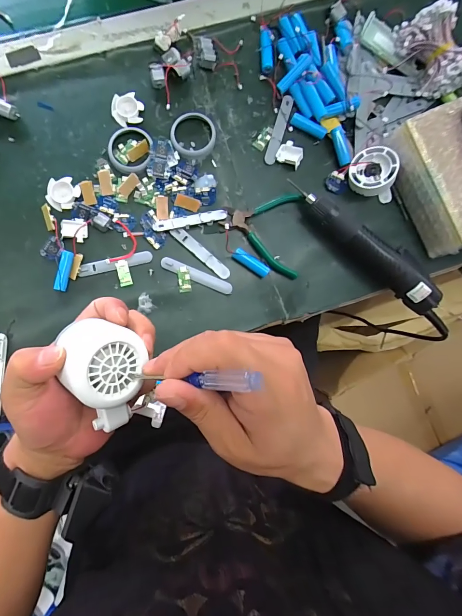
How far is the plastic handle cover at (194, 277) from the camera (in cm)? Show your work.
Opposite edges: (160, 260), (232, 291)
Real size ≈ 9.9 cm
Size in the image = √((232 - 160)² + (291 - 260)²) = 78 px
Focal length ≈ 320 px
Depth = focal length × real size / size in the image = 320 × 9.9 / 78 = 40.6 cm
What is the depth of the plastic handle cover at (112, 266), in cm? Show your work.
Opposite edges: (78, 271), (152, 256)
Real size ≈ 9.5 cm
Size in the image = √((152 - 78)² + (271 - 256)²) = 76 px
Depth = focal length × real size / size in the image = 320 × 9.5 / 76 = 40.0 cm
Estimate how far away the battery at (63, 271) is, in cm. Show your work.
Opposite edges: (68, 250), (59, 291)
Real size ≈ 5.1 cm
Size in the image = √((68 - 59)² + (291 - 250)²) = 42 px
Depth = focal length × real size / size in the image = 320 × 5.1 / 42 = 38.9 cm
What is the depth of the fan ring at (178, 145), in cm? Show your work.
Opposite edges: (193, 112), (193, 159)
Real size ≈ 6.1 cm
Size in the image = 159 - 112 = 47 px
Depth = focal length × real size / size in the image = 320 × 6.1 / 47 = 41.5 cm
